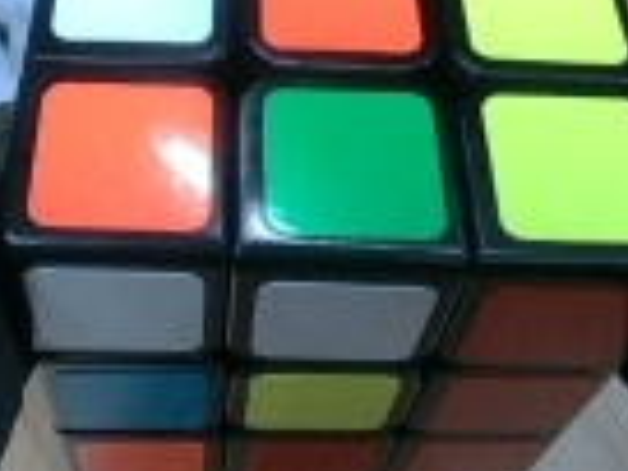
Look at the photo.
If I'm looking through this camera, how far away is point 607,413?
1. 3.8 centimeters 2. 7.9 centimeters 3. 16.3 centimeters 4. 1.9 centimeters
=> 3. 16.3 centimeters
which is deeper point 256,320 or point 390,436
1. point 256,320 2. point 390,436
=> 2. point 390,436
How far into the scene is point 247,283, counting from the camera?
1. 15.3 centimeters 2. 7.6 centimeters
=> 2. 7.6 centimeters
